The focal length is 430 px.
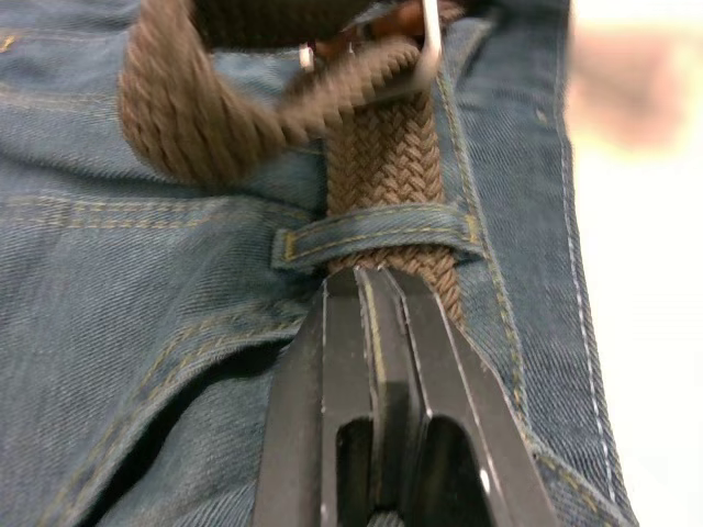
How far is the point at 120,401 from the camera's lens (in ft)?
0.331

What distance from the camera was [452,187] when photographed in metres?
0.134

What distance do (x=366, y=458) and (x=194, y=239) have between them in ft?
0.294

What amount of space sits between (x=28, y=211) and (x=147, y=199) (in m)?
0.036

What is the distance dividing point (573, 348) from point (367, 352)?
0.257 feet

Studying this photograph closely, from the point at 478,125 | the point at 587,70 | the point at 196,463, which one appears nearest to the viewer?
the point at 196,463

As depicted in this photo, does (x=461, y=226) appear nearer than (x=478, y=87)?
Yes

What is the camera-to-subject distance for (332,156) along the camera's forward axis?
0.132 m

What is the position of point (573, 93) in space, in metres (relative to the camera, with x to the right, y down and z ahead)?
(0.106, -0.078, 0.200)

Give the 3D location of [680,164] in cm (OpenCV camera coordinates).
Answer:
(13.8, -4.0, 17.6)

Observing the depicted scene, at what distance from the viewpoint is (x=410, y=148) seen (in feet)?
0.416

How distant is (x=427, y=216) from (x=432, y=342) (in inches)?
2.22

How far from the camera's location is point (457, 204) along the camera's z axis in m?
0.129

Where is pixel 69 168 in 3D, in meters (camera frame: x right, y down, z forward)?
(-0.091, -0.030, 0.140)

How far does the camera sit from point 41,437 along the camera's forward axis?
9.8 cm

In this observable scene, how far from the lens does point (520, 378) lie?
105 millimetres

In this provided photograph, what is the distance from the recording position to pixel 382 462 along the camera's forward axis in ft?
0.202

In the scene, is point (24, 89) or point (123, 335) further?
point (24, 89)

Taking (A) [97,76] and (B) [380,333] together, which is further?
(A) [97,76]

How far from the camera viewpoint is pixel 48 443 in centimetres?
9.7

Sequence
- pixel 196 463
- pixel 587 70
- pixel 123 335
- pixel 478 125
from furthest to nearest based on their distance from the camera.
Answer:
pixel 587 70, pixel 478 125, pixel 123 335, pixel 196 463

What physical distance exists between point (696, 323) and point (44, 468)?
7.07 inches

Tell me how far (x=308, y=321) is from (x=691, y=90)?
24.2 centimetres
